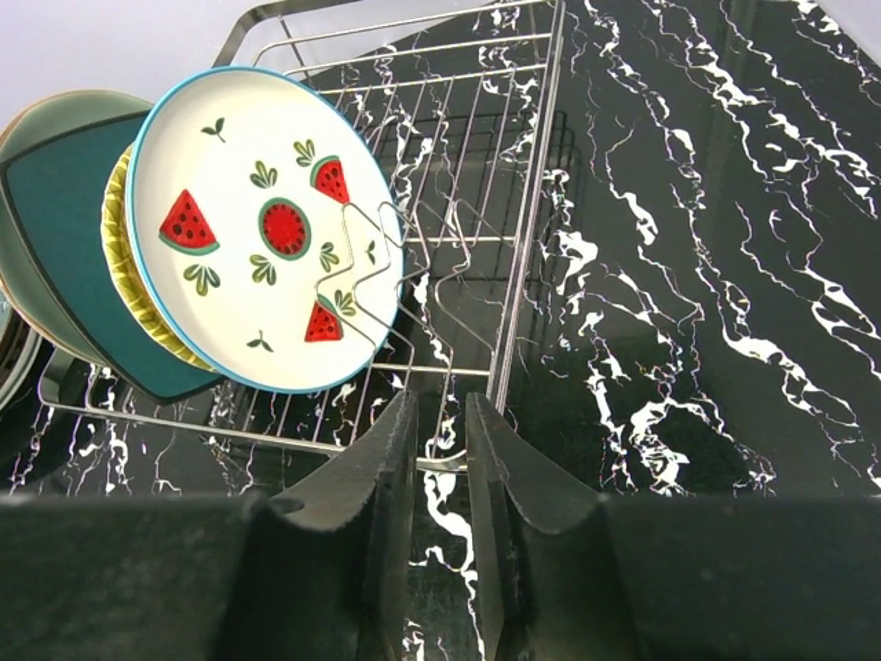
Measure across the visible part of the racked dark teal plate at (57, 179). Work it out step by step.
Real size ≈ 16.4 cm
Opposite edges: (68, 132), (140, 388)
Apparent size = sqrt((140 - 68)^2 + (388 - 132)^2) = 266 px
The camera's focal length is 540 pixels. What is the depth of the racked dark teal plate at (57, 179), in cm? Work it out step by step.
Depth = focal length * real size / apparent size = 540 * 16.4 / 266 = 33.3 cm
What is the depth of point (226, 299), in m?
0.314
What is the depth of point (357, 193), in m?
0.405
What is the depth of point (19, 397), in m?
0.515
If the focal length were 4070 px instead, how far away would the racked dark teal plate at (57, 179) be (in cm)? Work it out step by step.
Depth = focal length * real size / apparent size = 4070 * 16.4 / 266 = 250.9 cm
